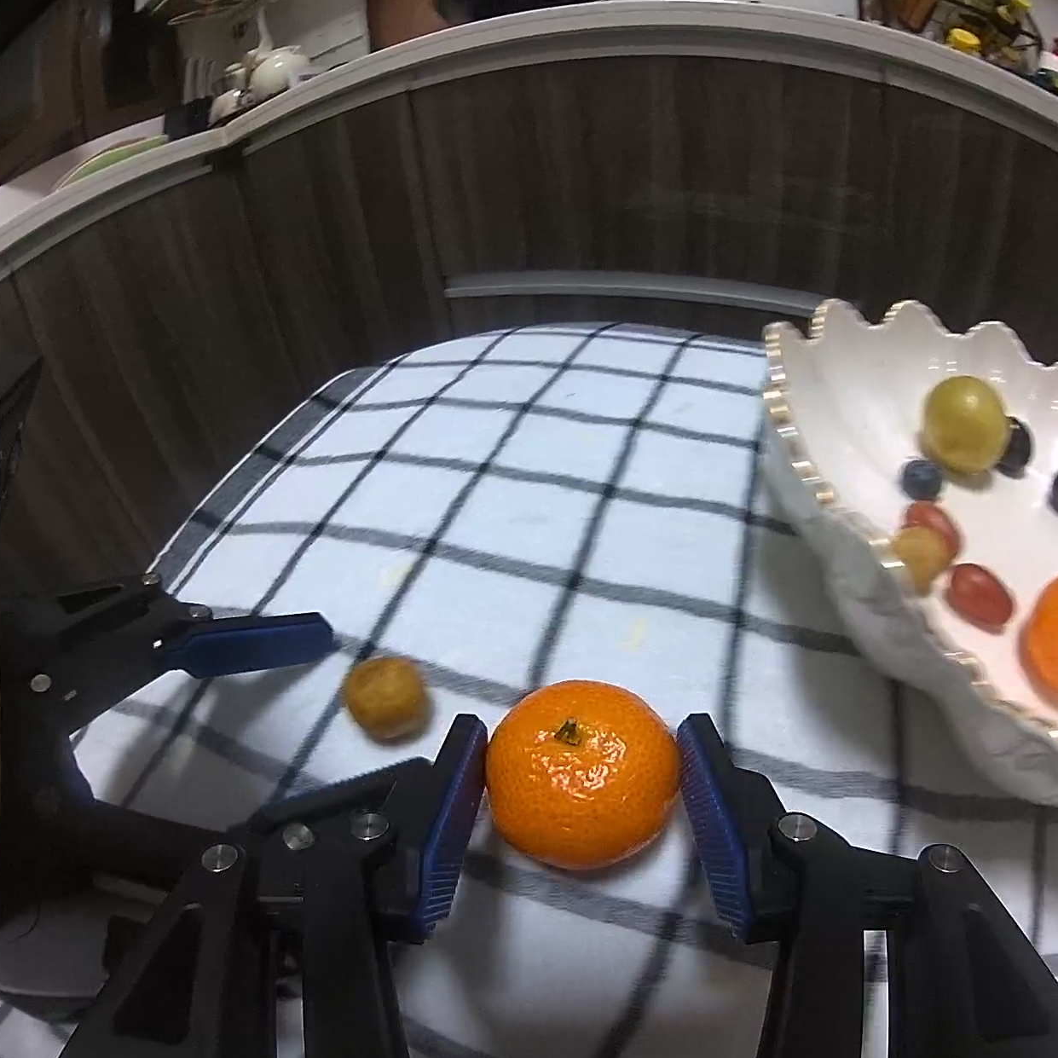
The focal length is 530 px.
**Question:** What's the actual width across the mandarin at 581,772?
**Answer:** Roughly 4.2cm.

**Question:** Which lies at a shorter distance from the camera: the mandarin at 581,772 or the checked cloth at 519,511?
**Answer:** Pretty sure it's the mandarin.

